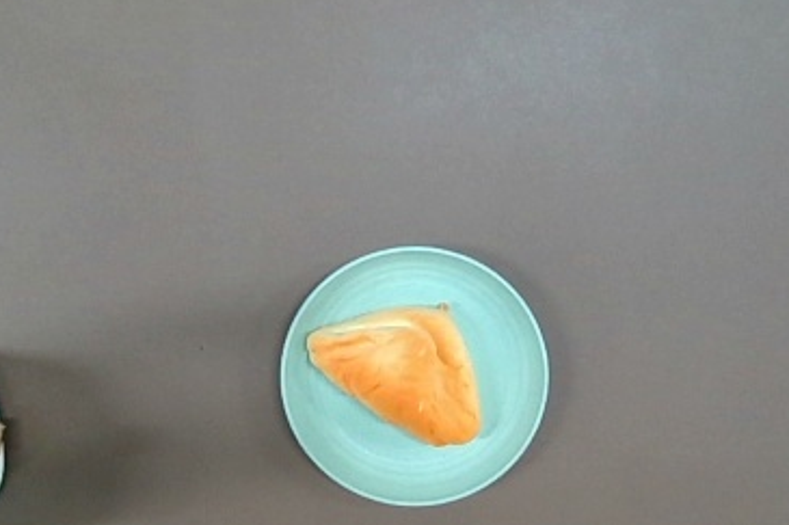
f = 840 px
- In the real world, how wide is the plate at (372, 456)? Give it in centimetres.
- I'd say 20.2 centimetres.
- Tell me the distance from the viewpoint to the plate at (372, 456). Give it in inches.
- Looks like 25.6 inches.
